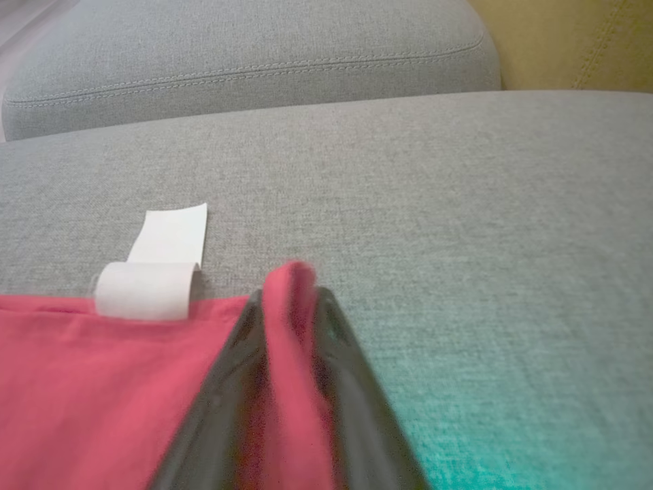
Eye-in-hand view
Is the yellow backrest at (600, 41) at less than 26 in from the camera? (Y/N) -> Y
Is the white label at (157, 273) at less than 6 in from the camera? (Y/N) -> Y
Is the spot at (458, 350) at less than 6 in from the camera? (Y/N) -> Y
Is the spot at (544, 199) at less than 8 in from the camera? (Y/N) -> Y
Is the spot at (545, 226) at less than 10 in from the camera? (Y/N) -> Y
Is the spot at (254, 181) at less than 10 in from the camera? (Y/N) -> Y
